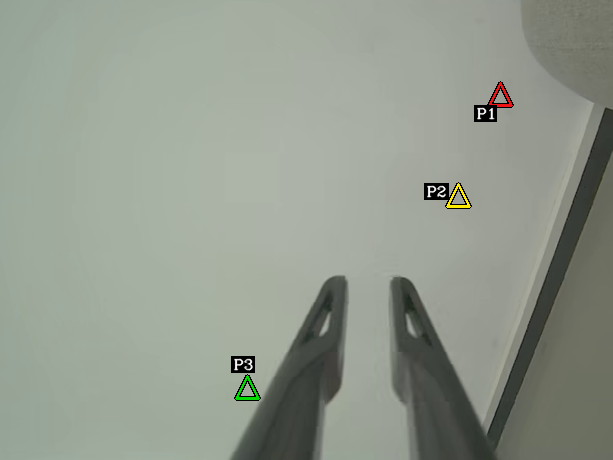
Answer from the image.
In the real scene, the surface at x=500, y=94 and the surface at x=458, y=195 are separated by 17.1 cm, point to point.
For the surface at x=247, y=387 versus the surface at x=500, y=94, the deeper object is the surface at x=247, y=387.
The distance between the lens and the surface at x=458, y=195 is 64.1 cm.
